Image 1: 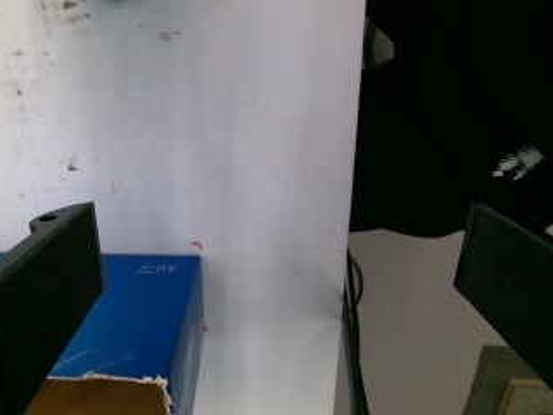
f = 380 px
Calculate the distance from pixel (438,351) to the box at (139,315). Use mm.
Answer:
1130 mm.
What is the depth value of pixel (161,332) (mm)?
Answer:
250 mm.
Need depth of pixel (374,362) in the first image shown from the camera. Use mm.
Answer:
1167 mm.
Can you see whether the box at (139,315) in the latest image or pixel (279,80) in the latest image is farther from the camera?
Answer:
Pixel (279,80) in the latest image.
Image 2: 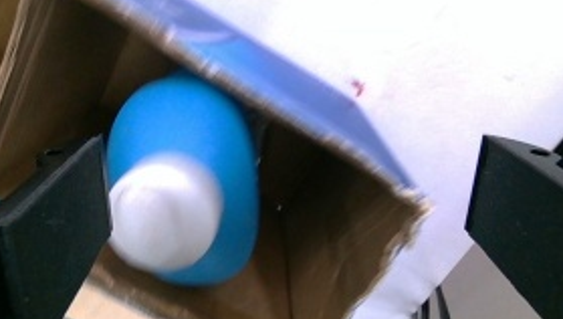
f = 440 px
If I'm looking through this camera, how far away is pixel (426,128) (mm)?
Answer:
320 mm.
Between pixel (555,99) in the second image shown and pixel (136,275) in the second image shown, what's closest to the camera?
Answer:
Pixel (136,275) in the second image shown.
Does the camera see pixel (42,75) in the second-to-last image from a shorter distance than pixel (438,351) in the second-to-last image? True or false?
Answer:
True.
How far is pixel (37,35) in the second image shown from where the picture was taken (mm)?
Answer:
145 mm.
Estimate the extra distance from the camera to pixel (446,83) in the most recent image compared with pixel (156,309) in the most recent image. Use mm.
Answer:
141 mm.
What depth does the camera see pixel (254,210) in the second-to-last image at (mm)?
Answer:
356 mm.
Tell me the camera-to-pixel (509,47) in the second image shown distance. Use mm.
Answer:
303 mm.
